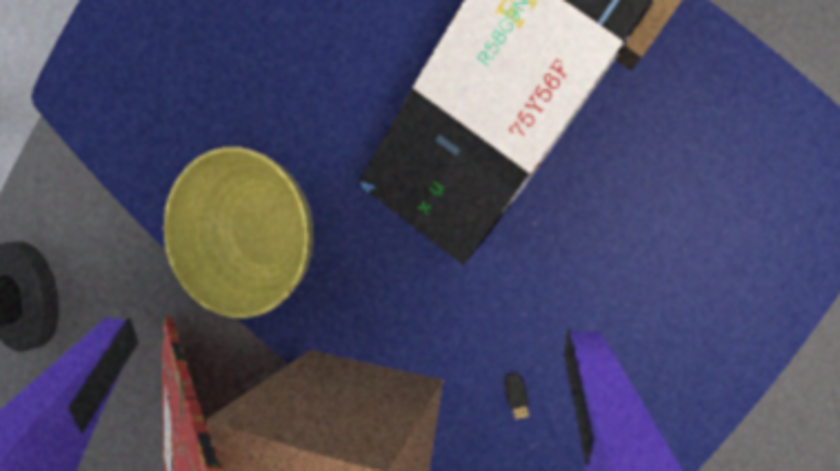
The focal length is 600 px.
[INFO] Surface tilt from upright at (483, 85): 72°
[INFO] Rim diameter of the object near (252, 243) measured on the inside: 9.2 cm
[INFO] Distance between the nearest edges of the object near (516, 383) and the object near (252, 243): 12.8 cm
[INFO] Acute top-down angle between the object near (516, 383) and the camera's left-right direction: 76°
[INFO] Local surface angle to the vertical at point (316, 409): 0°
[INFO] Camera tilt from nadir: 14°
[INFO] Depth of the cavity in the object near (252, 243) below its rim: 4.1 cm
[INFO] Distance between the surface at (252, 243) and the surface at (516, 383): 18.2 cm
